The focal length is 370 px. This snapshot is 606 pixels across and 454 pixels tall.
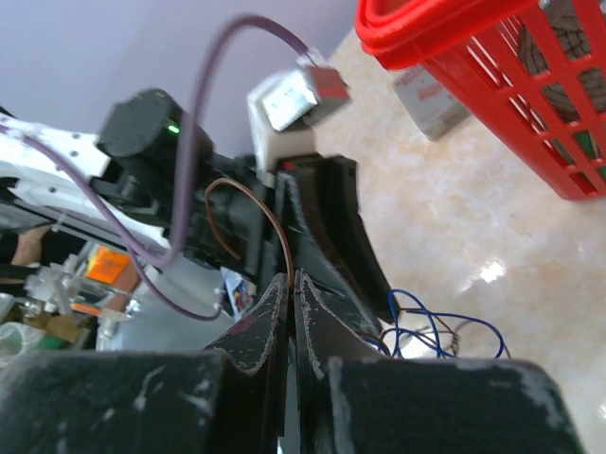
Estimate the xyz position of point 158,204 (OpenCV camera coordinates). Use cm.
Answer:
(-11.2, -2.0, 28.7)

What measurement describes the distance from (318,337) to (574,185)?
268 mm

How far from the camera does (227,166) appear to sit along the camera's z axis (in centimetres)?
28.0

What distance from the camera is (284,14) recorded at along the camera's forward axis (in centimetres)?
67.5

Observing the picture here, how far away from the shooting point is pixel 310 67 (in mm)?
213

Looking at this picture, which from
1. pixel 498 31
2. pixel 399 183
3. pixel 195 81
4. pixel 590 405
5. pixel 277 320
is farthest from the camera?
pixel 195 81

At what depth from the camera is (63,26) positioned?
0.570 metres

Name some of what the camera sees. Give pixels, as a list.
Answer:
- brown cable [276,223]

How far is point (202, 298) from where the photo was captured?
25.49 inches

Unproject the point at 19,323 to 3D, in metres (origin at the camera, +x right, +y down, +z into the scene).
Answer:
(-1.605, 0.526, 2.075)

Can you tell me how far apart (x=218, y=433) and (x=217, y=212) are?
10.16 inches

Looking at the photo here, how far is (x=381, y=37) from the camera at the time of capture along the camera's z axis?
0.496 ft

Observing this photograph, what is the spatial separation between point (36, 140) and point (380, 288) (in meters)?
0.338

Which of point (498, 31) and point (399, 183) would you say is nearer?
point (498, 31)

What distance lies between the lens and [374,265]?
0.847ft

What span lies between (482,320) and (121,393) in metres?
0.331

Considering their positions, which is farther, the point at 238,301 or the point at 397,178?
the point at 238,301

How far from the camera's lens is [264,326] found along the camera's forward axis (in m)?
0.090
